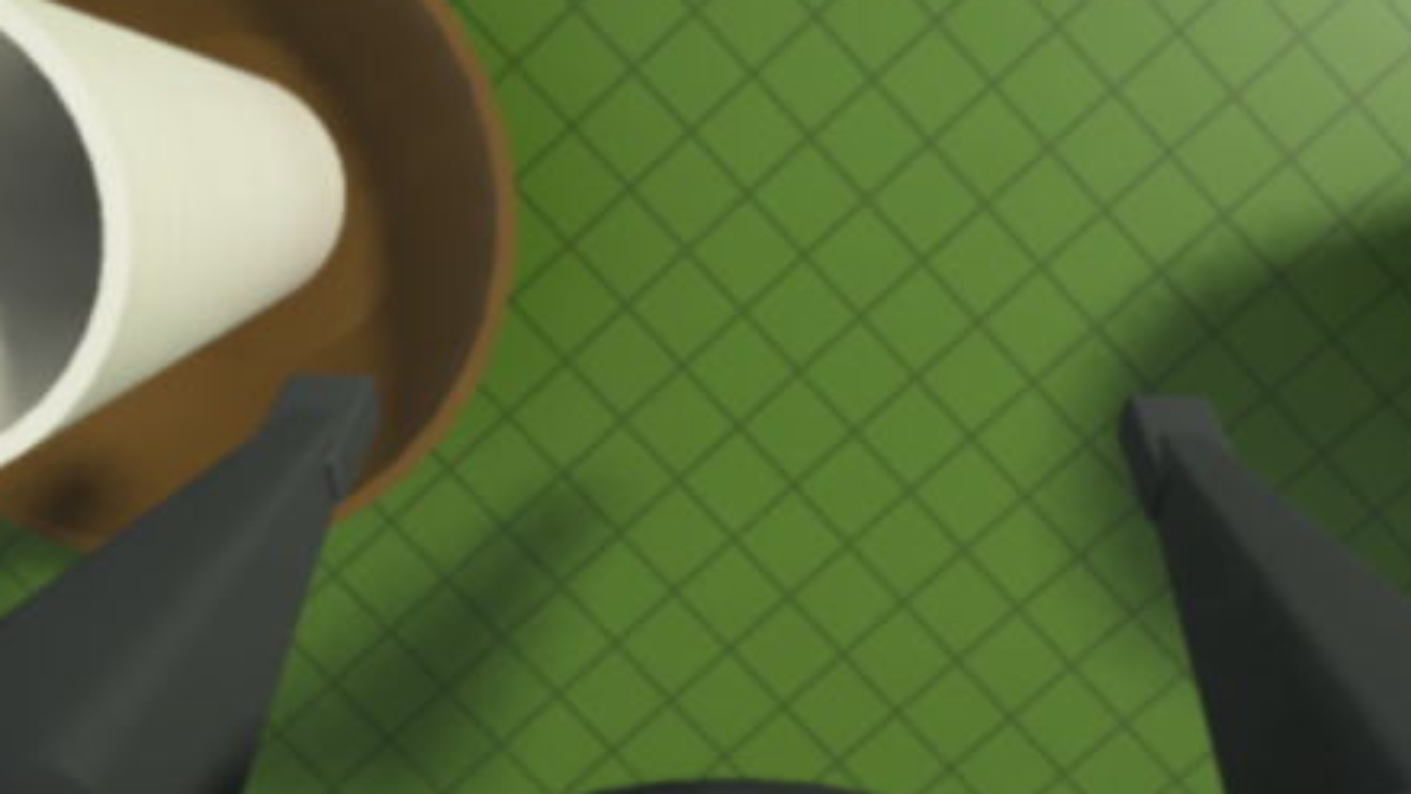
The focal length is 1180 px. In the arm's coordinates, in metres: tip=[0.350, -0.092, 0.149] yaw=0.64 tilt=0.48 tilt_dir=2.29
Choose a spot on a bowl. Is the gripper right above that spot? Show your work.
Bowl: at (355, 69)
Where the gripper would land: (773, 299)
Error right in the image ≈ -0.081 m
Error up in the image ≈ 0.042 m
Image right, in the arm's axes = (cos(yaw), sin(yaw)) = (cos(0.64), sin(0.64)) = (0.802, 0.597)
Image up, in the arm's axes = (-sin(yaw), cos(yaw)) = (-0.597, 0.802)
Move = error right × image right + error up × image up = -0.081 × (0.802, 0.597) + 0.042 × (-0.597, 0.802) = (-0.090, -0.015) m
Goal = tip + move = (0.350, -0.092) + (-0.090, -0.015) = (0.260, -0.107) m
Length of the move = √((-0.090)² + (-0.015)²) = 0.091 m
Lined up (within 0.02 m)? 0.091 ≥ 0.02, so no
